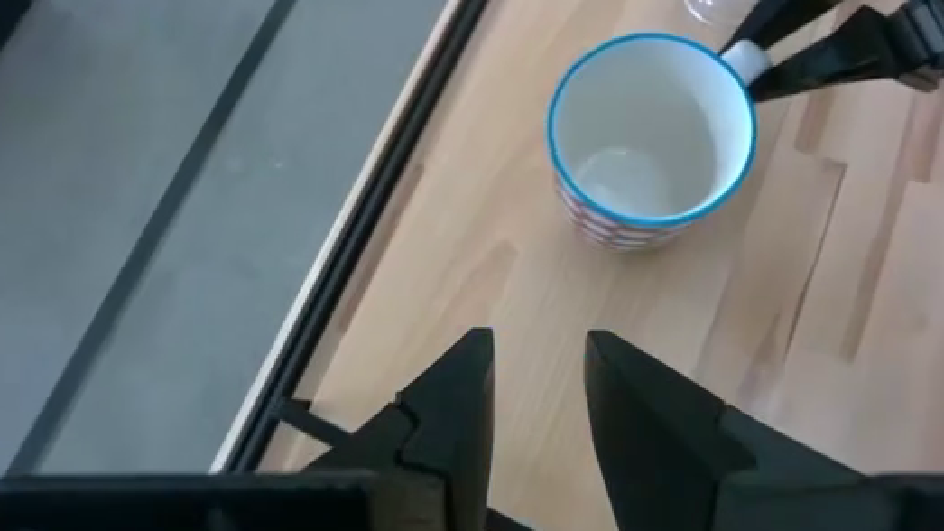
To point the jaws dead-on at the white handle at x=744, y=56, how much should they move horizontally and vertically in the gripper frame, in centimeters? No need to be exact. Shift 11cm right and 5cm up.
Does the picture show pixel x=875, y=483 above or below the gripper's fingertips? In the picture, pixel x=875, y=483 is below the gripper's fingertips.
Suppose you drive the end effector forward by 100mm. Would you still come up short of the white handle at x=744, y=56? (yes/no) yes
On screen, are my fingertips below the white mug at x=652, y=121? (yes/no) Yes.
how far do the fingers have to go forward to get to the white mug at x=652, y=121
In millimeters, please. It's 187mm.
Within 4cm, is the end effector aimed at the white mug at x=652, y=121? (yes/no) no
